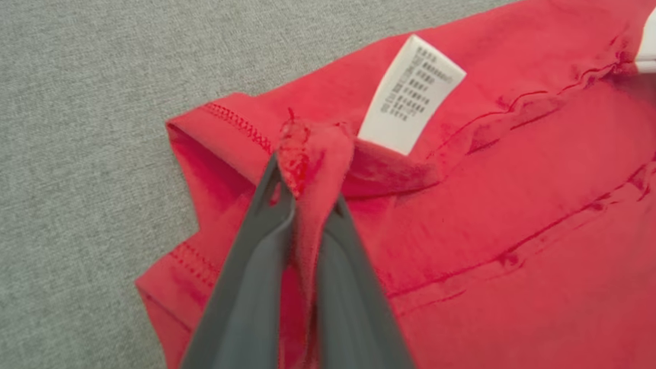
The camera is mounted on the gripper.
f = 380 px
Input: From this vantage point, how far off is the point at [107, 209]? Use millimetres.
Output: 123 millimetres
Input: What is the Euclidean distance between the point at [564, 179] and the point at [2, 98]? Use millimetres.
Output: 243 millimetres
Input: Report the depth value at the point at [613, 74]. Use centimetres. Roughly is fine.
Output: 22 centimetres
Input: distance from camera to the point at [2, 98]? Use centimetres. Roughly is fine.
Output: 12 centimetres
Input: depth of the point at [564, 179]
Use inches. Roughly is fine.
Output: 7 inches
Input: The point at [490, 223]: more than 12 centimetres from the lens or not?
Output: Yes
